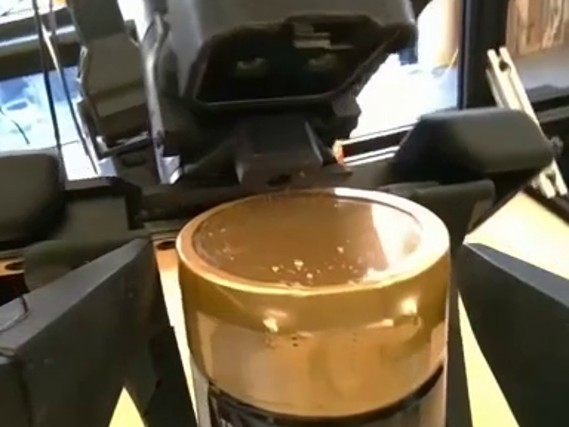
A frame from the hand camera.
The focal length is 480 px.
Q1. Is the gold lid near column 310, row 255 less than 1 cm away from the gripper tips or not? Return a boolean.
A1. False

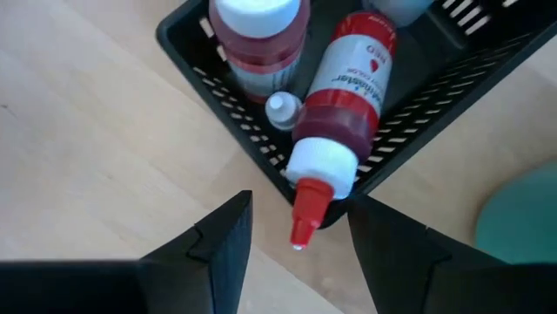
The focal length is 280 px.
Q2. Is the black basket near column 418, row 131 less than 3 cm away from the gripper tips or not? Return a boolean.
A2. False

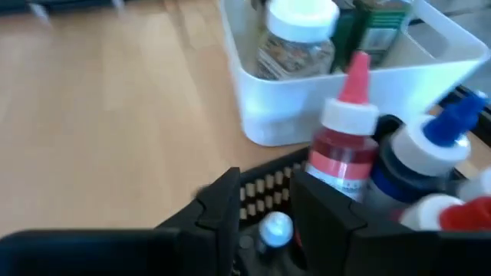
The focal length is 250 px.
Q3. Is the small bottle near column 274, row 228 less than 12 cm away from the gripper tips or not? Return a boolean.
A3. True

